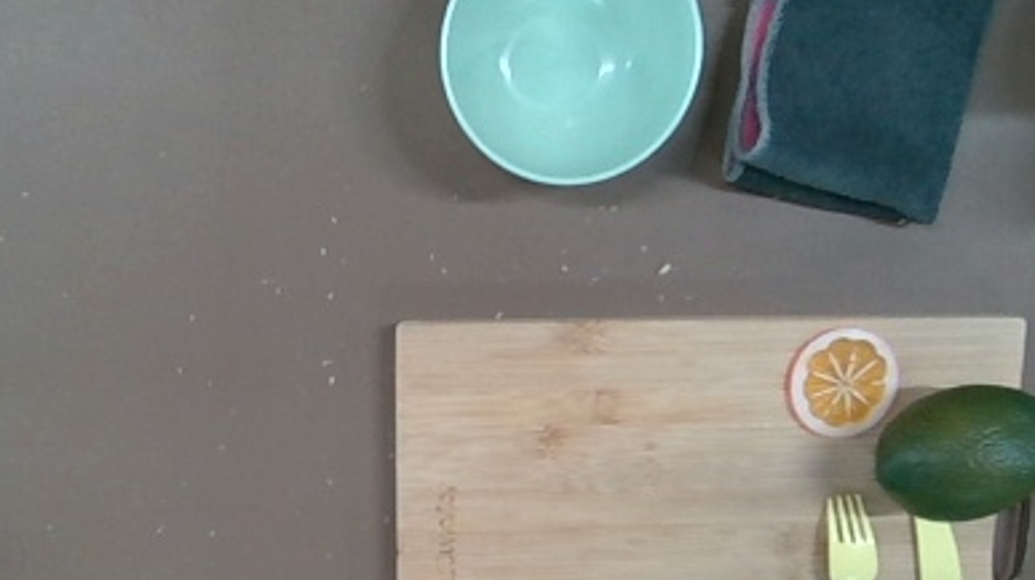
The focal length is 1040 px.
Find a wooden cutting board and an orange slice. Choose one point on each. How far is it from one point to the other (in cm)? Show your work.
Wooden cutting board: at (613, 487), depth ~ 55.0 cm
Orange slice: at (846, 375), depth ~ 53.3 cm
Offset across the image ~ 13.1 cm
Depth offset = 55.0 - 53.3 = 1.7 cm
Distance = sqrt(offset across the image**2 + depth offset**2) = sqrt(13.1**2 + 1.7**2) = 13.2 cm
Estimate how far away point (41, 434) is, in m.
0.563
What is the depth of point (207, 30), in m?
0.522
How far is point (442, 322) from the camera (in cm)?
54.8
